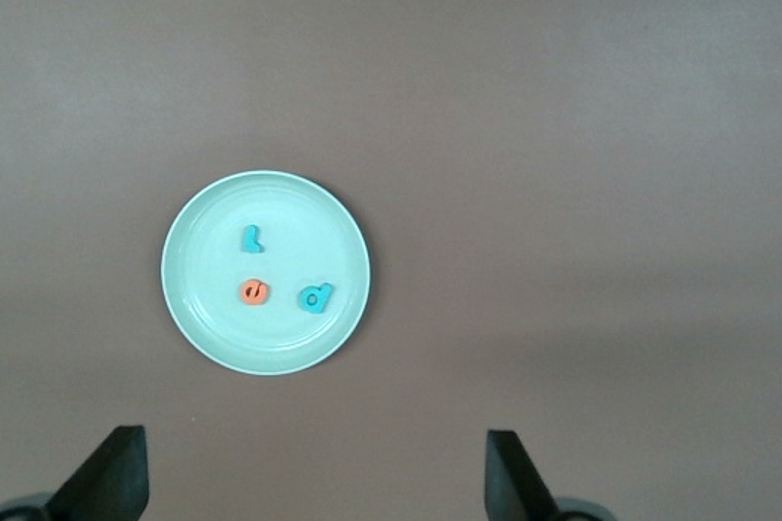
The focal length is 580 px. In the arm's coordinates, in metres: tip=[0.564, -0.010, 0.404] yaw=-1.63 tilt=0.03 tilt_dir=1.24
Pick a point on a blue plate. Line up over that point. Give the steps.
Blue plate: at (271, 229)
Where the gripper would land: (358, 252)
Offset right in the picture ≈ -0.084 m
Offset up in the picture ≈ 0.020 m
Picture right, in the arm's axes = (cos(yaw), sin(yaw)) = (cos(-1.63), sin(-1.63)) = (-0.059, -0.998)
Picture up, in the arm's axes = (-sin(yaw), cos(yaw)) = (0.998, -0.059)
Move = offset right · picture right + offset up · picture up = -0.084 · (-0.059, -0.998) + 0.020 · (0.998, -0.059) = (0.025, 0.083) m
Goal = tip + move = (0.564, -0.010) + (0.025, 0.083) = (0.589, 0.073) m
Length of the move = √(0.025² + 0.083²) = 0.087 m
Lined up before moving (within 0.02 m)? 0.087 ≥ 0.02, so no
